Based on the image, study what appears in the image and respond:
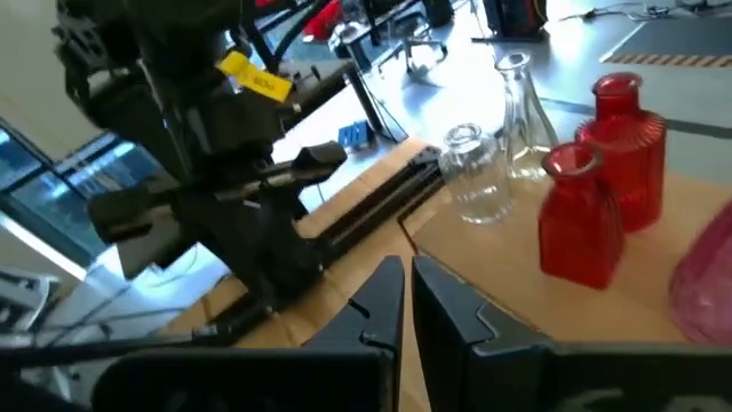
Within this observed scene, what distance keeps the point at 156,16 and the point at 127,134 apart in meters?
0.37

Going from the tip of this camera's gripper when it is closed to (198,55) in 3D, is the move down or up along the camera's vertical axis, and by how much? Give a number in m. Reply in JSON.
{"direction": "up", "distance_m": 0.117}

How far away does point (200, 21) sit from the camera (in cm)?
22.1

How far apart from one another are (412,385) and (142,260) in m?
0.70

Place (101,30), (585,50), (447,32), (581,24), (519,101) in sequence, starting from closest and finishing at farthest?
(101,30)
(519,101)
(585,50)
(581,24)
(447,32)

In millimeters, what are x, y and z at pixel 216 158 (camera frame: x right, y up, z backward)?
(-110, 33, -259)

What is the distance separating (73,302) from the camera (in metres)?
2.88

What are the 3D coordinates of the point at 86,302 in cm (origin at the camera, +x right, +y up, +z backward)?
(-219.3, -74.2, -280.1)

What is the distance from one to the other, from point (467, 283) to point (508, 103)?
18.1 cm

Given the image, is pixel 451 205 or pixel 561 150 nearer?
pixel 561 150

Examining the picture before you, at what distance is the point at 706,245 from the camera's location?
8.51 inches

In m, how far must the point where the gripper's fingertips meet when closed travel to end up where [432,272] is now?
0.02

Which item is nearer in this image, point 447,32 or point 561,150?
point 561,150

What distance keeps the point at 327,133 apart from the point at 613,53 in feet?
6.77

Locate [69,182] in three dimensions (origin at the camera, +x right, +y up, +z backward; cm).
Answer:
(-239.2, 18.1, -288.3)

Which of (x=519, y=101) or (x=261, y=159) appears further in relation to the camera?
(x=519, y=101)

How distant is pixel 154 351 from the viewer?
0.113 ft

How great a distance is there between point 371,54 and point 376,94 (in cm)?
50.0

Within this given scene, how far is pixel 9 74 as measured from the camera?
7.822 ft

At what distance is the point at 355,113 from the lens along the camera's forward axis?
3149 mm

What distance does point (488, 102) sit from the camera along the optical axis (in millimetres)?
2477

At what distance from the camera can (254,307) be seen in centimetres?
63.4

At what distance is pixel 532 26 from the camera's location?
2.80m

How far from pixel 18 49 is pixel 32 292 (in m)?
1.57

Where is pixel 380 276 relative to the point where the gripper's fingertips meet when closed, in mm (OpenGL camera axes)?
(-9, 2, 22)

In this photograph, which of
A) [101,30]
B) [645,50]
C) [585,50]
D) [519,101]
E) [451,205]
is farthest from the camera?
[585,50]

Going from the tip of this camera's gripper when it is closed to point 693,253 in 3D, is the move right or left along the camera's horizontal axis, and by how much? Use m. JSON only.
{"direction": "right", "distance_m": 0.186}
